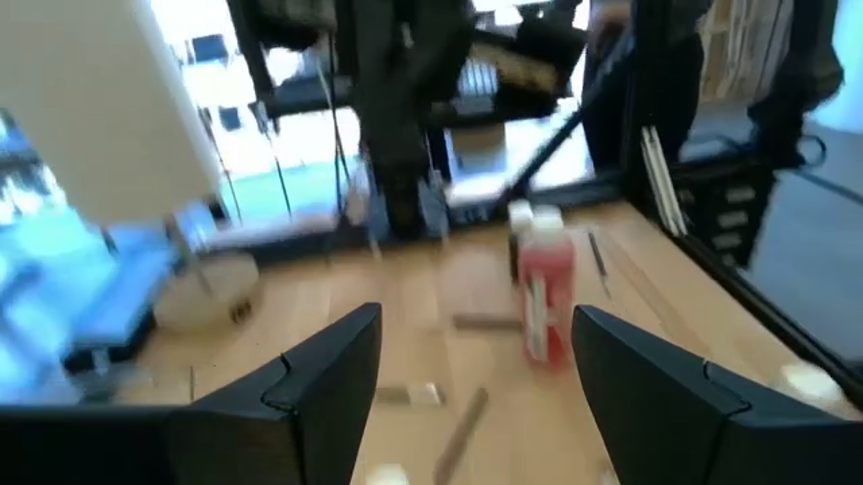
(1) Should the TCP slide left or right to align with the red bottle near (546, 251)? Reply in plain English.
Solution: Compared with the jaws, the red bottle near (546, 251) is off to the right.
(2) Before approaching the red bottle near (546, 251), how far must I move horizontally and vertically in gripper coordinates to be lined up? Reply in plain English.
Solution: Aligning the claw with the red bottle near (546, 251) in gripper coordinates takes 8.3 cm right and 7.5 cm down.
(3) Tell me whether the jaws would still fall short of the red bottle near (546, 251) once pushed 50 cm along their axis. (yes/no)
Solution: No
